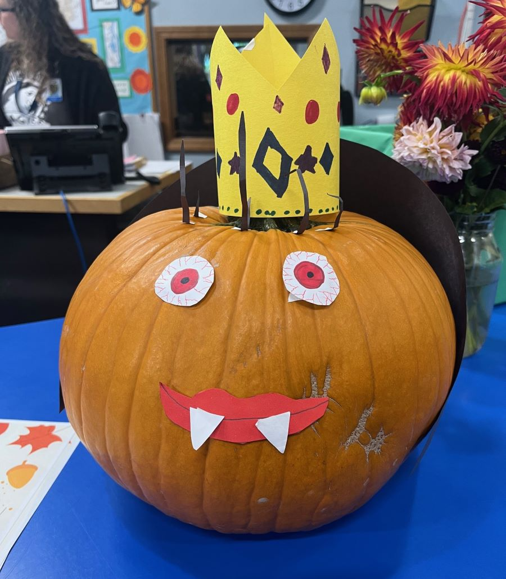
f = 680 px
| depth order the carved-free orange pumpkin vs the blue cord - farther | The blue cord. |
| the paper eye cutout at <185, 281> observed depth | 574 mm. |
| estimated depth of the glass jar vase | 848 mm. |
| farther one between the spot at <198, 175> and the spot at <103, 378> | The spot at <198, 175>. |
| estimated depth of the yellow paper crown | 603 mm. |
| foreground pick, the spot at <163, 308> vs the spot at <505, 134> | The spot at <163, 308>. |
